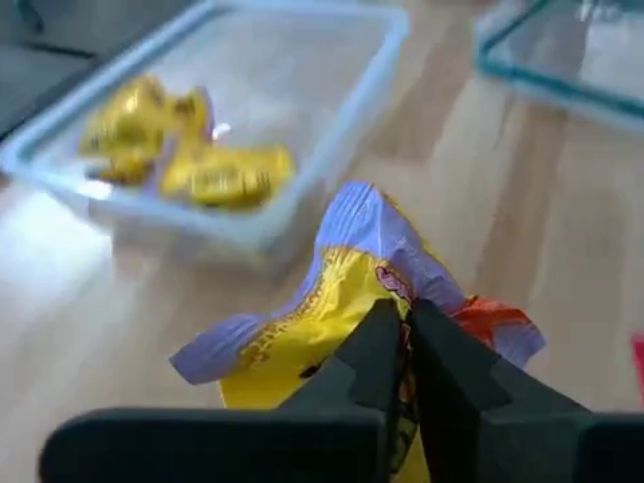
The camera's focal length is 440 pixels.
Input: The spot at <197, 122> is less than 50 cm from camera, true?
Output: yes
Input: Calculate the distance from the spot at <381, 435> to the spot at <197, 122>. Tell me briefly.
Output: Just about 29.3 cm.
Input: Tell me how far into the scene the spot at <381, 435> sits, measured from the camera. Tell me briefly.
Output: About 3.5 cm from the camera.
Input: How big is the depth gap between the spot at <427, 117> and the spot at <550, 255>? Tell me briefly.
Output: Roughly 10.9 cm.
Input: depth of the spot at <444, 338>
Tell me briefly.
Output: Depth: 8.0 cm.
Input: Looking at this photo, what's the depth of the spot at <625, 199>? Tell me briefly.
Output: The spot at <625, 199> sits about 27.0 cm away.
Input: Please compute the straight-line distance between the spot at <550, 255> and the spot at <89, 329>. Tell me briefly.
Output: It's about 27.5 cm.
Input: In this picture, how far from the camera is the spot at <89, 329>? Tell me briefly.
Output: Close to 26.2 cm.
